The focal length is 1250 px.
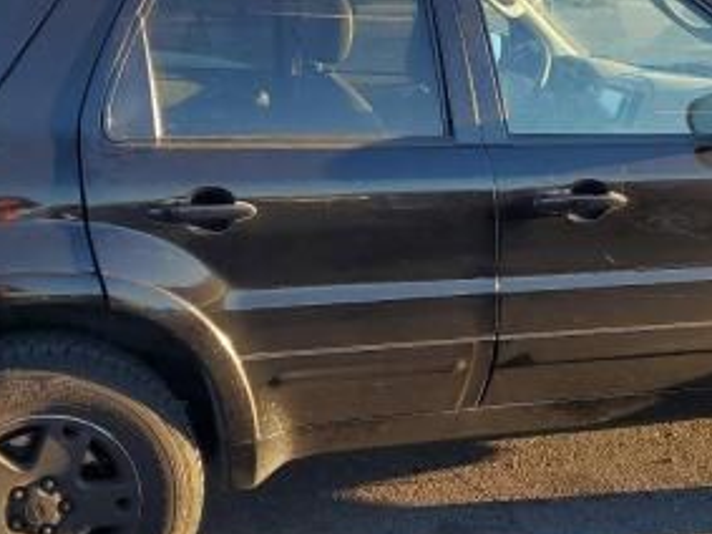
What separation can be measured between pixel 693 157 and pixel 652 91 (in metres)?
0.30

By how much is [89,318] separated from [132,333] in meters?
0.11

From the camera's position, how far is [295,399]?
11.0ft

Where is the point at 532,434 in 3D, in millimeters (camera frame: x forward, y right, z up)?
(3638, 512, -485)

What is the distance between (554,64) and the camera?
3.74m

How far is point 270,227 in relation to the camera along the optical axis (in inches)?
124

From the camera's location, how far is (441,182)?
3.29m

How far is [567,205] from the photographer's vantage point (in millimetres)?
3375

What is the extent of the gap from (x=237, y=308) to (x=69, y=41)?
0.78 metres

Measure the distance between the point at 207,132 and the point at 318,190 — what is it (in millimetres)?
316

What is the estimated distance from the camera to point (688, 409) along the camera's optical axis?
12.4 feet

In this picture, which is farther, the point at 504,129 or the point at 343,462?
the point at 343,462

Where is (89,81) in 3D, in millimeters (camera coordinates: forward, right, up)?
(3068, -654, 454)

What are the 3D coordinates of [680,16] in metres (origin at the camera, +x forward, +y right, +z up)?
(3.66, 0.96, 0.74)

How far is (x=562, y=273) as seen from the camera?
3.42 metres

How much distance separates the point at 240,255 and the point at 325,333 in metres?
0.32

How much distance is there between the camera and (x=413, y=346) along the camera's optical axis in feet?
11.0

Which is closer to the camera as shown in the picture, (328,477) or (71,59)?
(71,59)

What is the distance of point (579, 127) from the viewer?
3.51 metres

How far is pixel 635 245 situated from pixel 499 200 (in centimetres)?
44

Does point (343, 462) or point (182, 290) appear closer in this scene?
point (182, 290)
